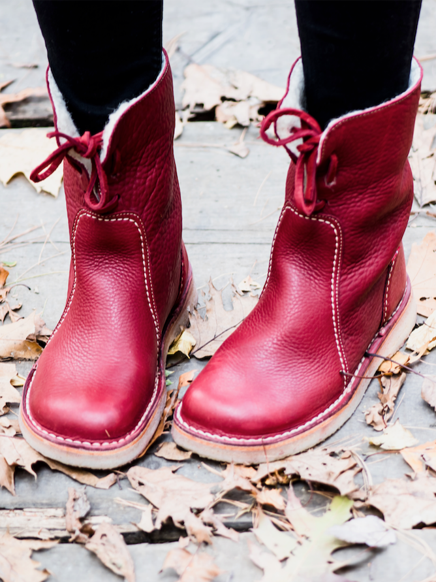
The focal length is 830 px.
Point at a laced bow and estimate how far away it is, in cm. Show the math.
Location: (303, 157)
Edge pixels: (288, 108), (312, 211)
Size in pixels = sqrt((312 - 288)^2 + (211 - 108)^2) = 106 px
Physical size: about 6.6 cm
Depth = focal length * physical size / size in pixels = 830 * 6.6 / 106 = 51.7 cm
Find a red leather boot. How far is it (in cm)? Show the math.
Location: (111, 286)
Edge pixels: (92, 466), (167, 57)
Size in pixels = sqrt((167 - 92)^2 + (466 - 57)^2) = 416 px
Physical size: about 27.4 cm
Depth = focal length * physical size / size in pixels = 830 * 27.4 / 416 = 54.7 cm
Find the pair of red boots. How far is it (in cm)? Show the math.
Location: (154, 287)
Edge pixels: (20, 420), (405, 166)
Size in pixels = sqrt((405 - 20)^2 + (420 - 166)^2) = 461 px
Physical size: about 30.4 cm
Depth = focal length * physical size / size in pixels = 830 * 30.4 / 461 = 54.7 cm
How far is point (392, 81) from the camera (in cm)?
50.8
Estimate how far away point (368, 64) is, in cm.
49.4
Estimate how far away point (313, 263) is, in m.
0.546
